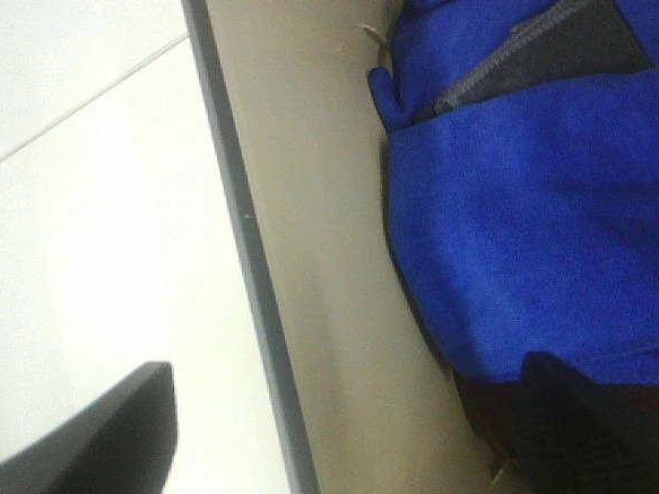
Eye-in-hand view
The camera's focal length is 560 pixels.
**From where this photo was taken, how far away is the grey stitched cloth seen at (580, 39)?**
It's about 31 cm away.

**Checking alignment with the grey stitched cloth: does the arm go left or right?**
Confirmed: right.

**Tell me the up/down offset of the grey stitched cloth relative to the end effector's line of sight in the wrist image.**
Jog 7 cm up.

